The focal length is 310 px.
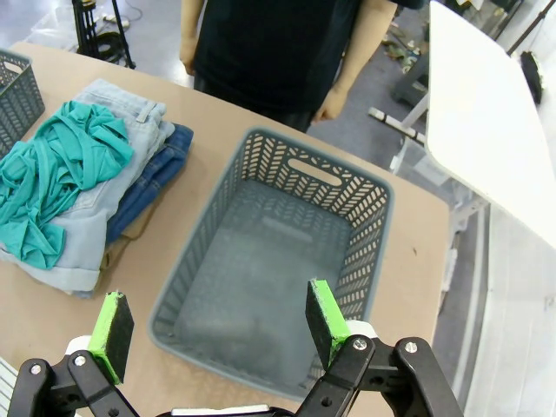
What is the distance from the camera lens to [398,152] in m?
1.824

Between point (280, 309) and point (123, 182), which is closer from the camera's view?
point (123, 182)

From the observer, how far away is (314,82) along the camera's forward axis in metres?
0.623

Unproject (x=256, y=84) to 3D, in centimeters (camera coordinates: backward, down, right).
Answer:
(-63.5, -27.9, -4.5)

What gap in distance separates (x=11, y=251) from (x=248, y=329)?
0.337 metres

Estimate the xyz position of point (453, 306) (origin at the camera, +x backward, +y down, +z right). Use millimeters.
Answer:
(-1495, 502, 968)

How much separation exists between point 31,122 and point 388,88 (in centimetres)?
221.2

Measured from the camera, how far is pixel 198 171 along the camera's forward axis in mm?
505

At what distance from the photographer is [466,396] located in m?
1.229

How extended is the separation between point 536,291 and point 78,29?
262.7 cm

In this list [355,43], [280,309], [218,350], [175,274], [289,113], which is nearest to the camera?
[175,274]

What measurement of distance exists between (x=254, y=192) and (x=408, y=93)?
1957 millimetres

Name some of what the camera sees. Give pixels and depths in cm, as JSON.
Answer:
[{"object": "white table", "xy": [495, 129], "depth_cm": 78.8}, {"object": "crumpled teal-green shirt", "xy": [53, 173], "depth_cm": 32.1}]

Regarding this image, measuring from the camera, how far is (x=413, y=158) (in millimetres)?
1702

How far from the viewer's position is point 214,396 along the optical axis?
0.373 m

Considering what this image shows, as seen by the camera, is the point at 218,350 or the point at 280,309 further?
the point at 280,309

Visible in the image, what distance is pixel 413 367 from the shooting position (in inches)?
3.17

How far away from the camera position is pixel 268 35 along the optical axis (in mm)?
532
